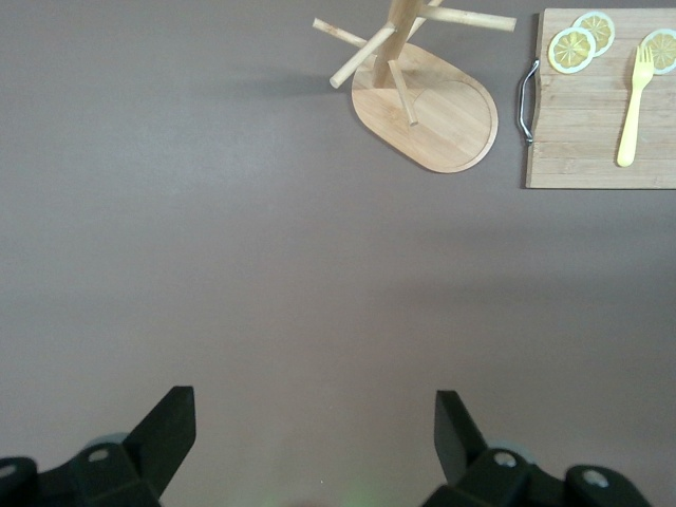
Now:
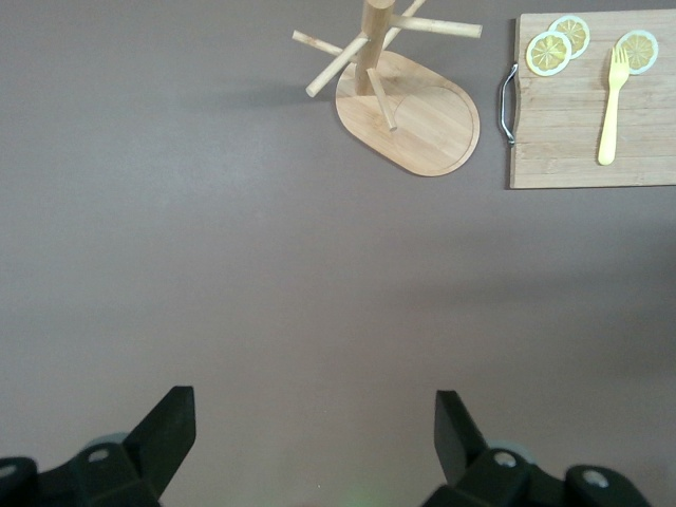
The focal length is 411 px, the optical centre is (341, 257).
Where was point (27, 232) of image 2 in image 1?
[33, 218]
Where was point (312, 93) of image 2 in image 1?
[336, 84]
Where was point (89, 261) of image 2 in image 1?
[95, 249]
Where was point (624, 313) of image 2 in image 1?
[636, 317]
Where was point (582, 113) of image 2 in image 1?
[603, 113]
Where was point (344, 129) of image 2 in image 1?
[360, 122]
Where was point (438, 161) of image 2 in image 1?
[454, 157]
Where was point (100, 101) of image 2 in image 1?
[111, 86]
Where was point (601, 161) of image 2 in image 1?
[620, 162]
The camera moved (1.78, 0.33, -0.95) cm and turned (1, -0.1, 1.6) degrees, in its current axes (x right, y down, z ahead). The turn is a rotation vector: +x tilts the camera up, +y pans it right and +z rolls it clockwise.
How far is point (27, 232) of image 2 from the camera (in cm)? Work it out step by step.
In image 1: (33, 218)
Lens distortion: small
Without the rotation = (33, 218) rotated by (-1, 0.1, -1.6) degrees = (34, 234)
Disparity in x = 34 - 27 = 7 px, too small to triangulate
Depth by eye ≈ 61.9 cm
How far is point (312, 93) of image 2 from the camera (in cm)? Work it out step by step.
In image 1: (336, 84)
Lens distortion: small
Without the rotation = (336, 84) rotated by (-1, 0.1, -1.6) degrees = (332, 93)
Disparity in x = 332 - 312 = 20 px
Pixels from centre = 332 - 341 = -9 px
Depth = (focal length × move right - pixels from centre × move ahead) / disparity = (411 × 1.78 - (-9) × (-0.95)) / 20 = (731.58 - 8.55) / 20 = 723.03 / 20 = 36.2 cm
